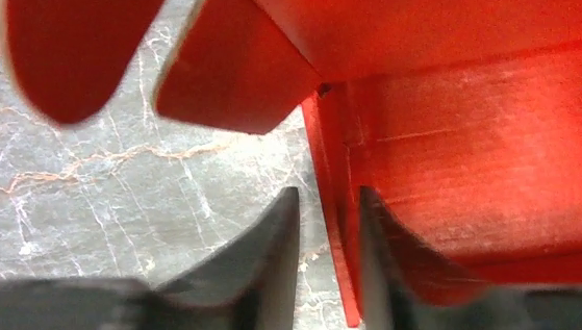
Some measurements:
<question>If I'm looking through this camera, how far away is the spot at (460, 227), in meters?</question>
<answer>0.159m.</answer>
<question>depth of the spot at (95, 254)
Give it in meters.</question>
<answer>That's 0.191m.</answer>
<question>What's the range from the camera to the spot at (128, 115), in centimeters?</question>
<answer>About 17.0cm.</answer>
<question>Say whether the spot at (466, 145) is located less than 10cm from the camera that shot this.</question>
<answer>No</answer>
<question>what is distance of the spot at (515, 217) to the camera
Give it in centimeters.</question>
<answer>It's about 15.5cm away.</answer>
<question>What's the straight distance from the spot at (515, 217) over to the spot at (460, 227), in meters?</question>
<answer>0.020m or so.</answer>
